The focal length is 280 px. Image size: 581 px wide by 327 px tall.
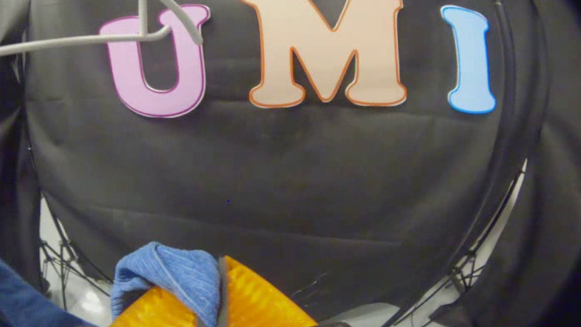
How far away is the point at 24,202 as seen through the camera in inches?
21.44

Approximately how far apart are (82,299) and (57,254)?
369 mm

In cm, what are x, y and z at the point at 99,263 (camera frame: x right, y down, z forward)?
(-73.1, 48.5, 81.1)

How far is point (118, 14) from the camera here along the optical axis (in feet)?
1.459

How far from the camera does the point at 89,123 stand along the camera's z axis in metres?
0.564

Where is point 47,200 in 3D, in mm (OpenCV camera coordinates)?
(-853, 172, 658)

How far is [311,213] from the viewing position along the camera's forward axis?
26.46 inches

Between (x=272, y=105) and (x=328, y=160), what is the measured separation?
7.47 inches

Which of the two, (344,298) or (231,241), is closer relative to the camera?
(231,241)

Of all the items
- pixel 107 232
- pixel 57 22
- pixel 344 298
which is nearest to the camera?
pixel 57 22

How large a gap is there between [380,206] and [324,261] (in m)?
0.251

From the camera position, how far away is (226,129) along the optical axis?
579 millimetres

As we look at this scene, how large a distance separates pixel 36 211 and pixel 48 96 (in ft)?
1.556

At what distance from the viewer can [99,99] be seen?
53.8cm

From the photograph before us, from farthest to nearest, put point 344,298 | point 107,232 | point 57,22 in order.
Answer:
point 344,298, point 107,232, point 57,22

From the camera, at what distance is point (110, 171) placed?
620 mm

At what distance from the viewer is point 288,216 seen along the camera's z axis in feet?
2.212

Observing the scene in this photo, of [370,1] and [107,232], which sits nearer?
[370,1]

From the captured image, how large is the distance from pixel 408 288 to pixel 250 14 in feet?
4.022

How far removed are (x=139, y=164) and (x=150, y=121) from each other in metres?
0.140

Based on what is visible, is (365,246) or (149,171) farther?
(365,246)

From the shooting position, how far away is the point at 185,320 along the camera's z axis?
3.05 inches

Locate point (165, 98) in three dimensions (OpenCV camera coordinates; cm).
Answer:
(-27.8, -17.1, 54.4)
